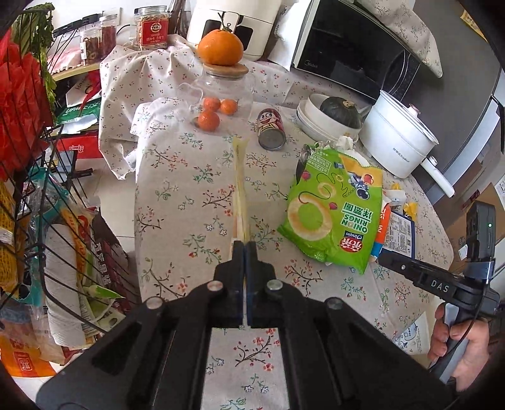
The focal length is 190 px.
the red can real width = 48mm.
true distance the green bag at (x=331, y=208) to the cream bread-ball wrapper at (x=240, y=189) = 155mm.
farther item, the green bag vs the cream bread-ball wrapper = The green bag.
